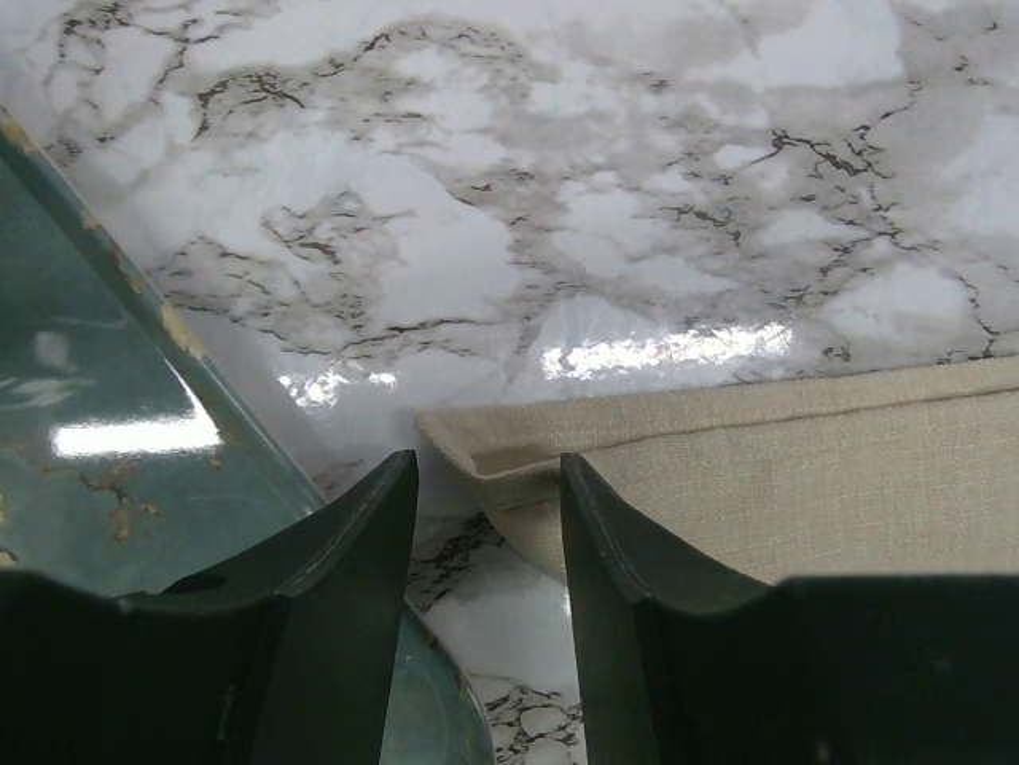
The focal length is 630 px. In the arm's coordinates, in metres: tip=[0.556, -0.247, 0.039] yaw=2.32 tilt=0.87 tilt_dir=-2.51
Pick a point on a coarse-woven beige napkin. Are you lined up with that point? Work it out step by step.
Coarse-woven beige napkin: at (882, 470)
Going straight down, the gripper lands at: (483, 464)
Gap right in the image ~ 0.113 m
Gap up in the image ~ -0.006 m
Image right, in the arm's axes = (cos(yaw), sin(yaw)) = (cos(2.32), sin(2.32)) = (-0.681, 0.732)
Image up, in the arm's axes = (-sin(yaw), cos(yaw)) = (-0.732, -0.681)
Move = gap right * image right + gap up * image up = 0.113 * (-0.681, 0.732) + (-0.006) * (-0.732, -0.681) = (-0.073, 0.087) m
New position = tip + move = (0.556, -0.247) + (-0.073, 0.087) = (0.483, -0.160) m
Distance to move = sqrt((-0.073)**2 + 0.087**2) = 0.114 m
Lined up (within 0.02 m)? 0.114 >= 0.02, so no
